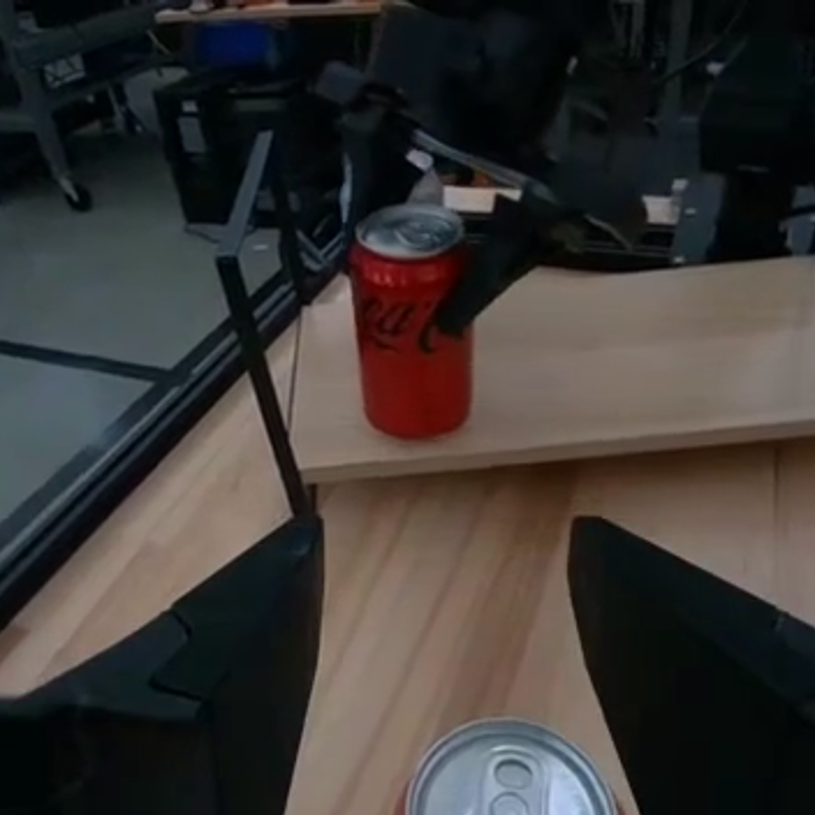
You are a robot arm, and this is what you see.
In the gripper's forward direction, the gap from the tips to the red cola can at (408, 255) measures 10.9 inches.
